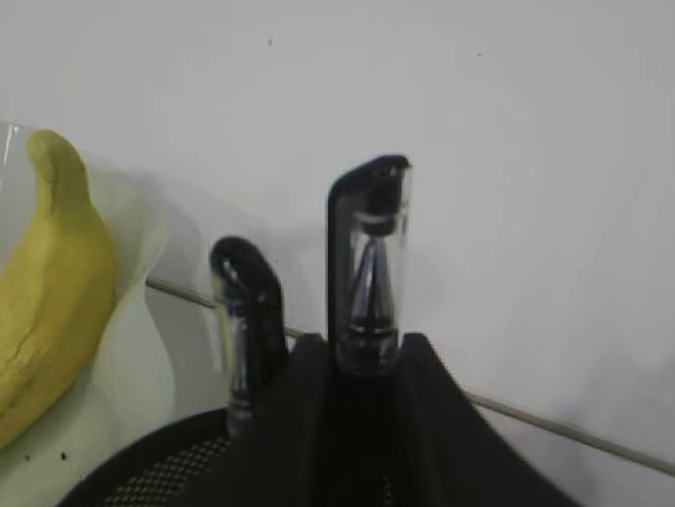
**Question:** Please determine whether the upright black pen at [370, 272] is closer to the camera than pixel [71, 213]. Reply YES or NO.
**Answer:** YES

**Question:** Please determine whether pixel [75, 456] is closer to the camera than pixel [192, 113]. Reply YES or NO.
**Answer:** YES

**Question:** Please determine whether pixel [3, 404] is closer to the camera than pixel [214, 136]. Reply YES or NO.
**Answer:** YES

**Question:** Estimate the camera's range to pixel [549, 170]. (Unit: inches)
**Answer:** 12.1 inches

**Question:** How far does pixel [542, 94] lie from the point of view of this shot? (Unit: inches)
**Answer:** 13.3 inches

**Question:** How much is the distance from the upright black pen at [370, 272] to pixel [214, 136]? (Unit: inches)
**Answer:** 9.7 inches

